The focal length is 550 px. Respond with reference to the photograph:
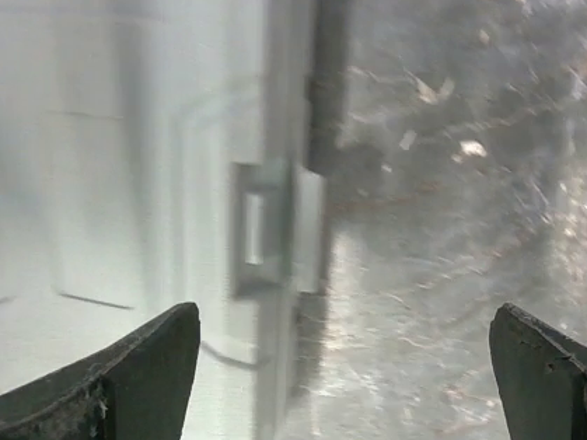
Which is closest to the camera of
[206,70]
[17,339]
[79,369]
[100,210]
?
[79,369]

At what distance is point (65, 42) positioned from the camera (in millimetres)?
177

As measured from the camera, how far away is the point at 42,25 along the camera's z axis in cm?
17.9

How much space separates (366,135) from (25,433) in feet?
0.51

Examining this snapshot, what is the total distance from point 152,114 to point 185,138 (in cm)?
1.3

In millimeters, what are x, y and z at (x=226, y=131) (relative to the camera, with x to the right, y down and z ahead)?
(-19, -26, 166)

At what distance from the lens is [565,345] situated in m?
0.10

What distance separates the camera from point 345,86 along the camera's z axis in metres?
0.20

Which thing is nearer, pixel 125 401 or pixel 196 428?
pixel 125 401

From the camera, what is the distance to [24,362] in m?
0.21

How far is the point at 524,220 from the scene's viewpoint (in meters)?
0.19

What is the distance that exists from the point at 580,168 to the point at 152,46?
0.14m

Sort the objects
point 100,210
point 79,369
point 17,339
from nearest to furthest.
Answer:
point 79,369
point 100,210
point 17,339

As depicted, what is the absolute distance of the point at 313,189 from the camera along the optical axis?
187mm

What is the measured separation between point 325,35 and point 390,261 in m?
0.09

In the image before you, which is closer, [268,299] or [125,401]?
[125,401]

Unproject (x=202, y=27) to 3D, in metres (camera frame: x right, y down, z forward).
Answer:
(-0.025, -0.054, 0.162)

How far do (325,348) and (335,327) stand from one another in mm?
11

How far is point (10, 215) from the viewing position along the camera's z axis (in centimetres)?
20.0

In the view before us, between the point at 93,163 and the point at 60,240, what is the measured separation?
0.104 ft

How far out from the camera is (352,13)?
0.642 ft

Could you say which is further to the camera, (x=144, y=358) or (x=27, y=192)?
(x=27, y=192)

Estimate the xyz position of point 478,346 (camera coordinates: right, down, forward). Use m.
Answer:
(0.072, 0.050, 0.207)
